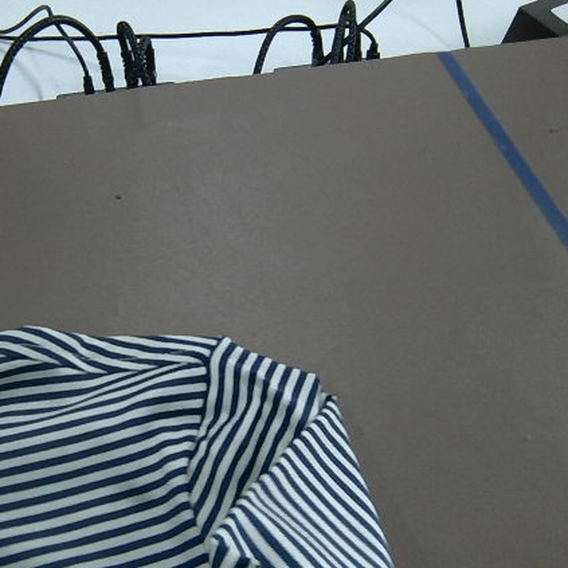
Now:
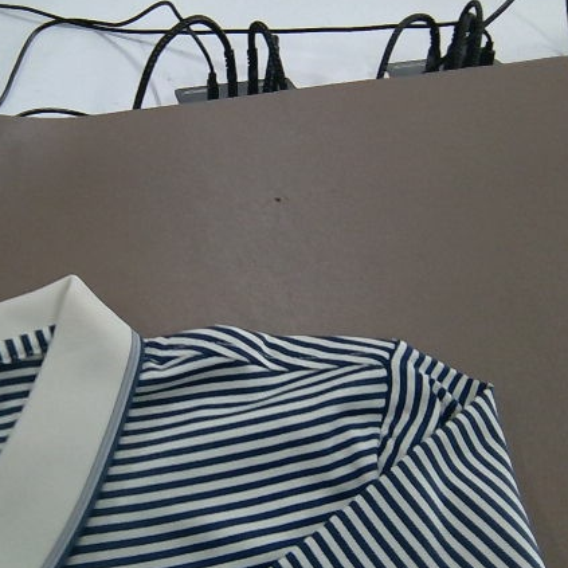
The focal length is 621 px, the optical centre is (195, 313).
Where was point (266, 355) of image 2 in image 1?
[82, 356]
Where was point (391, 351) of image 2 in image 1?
[212, 348]
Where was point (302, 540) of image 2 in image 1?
[99, 555]
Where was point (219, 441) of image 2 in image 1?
[19, 449]
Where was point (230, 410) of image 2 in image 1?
[35, 416]
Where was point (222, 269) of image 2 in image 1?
[48, 268]
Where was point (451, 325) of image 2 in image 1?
[286, 322]
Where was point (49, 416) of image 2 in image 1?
out of view
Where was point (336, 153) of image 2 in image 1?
[184, 149]
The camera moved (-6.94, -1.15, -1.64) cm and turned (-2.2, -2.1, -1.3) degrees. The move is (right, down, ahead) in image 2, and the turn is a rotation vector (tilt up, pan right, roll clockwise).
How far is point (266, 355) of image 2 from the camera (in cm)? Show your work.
In image 1: (82, 356)
Lens distortion: small
Without the rotation = (82, 356) rotated by (2.2, 2.1, 1.3) degrees = (105, 330)
Shift in x = 105 - 266 = -161 px
Pixels from centre = 105 - 195 = -90 px
Depth = (focal length · move right - pixels from centre · move ahead) / shift = (621 · (-6.94) - (-90) · (-1.64)) / (-161) = (-4309.74 - 147.6) / (-161) = -4457.34 / (-161) = 27.7 cm
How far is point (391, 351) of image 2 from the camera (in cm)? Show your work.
In image 1: (212, 348)
Lens distortion: small
Without the rotation = (212, 348) rotated by (2.2, 2.1, 1.3) degrees = (234, 325)
Shift in x = 234 - 391 = -157 px
Pixels from centre = 234 - 195 = 39 px
Depth = (focal length · move right - pixels from centre · move ahead) / shift = (621 · (-6.94) - 39 · (-1.64)) / (-157) = (-4309.74 - (-63.96)) / (-157) = -4245.78 / (-157) = 27.0 cm
